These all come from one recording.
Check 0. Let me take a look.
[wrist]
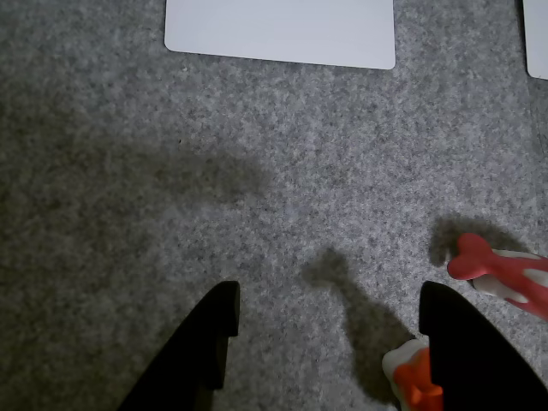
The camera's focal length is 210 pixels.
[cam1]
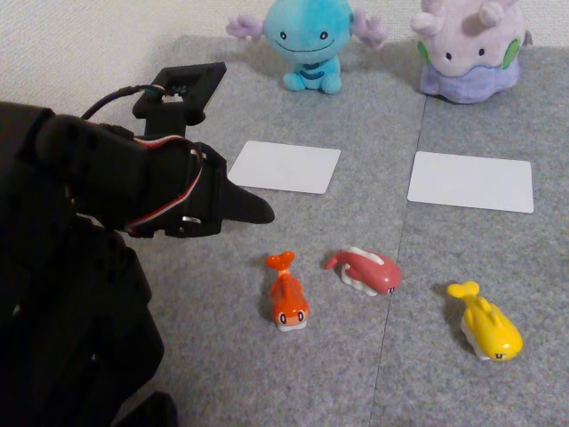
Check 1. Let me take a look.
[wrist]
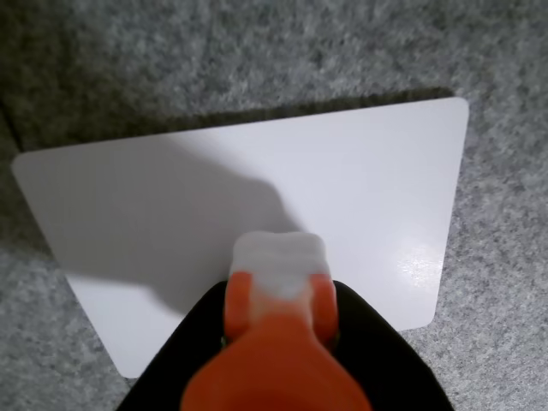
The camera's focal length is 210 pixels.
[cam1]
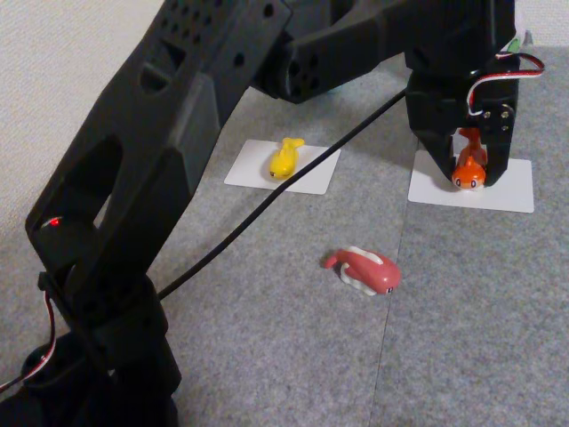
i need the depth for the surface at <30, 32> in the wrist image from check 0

Depth: 17.1 cm.

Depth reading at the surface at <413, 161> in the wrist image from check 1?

Around 9.9 cm.

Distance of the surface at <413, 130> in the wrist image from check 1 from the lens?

I'd estimate 9.5 cm.

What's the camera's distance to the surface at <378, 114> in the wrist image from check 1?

The camera is 9.2 cm from the surface at <378, 114> in the wrist image from check 1.

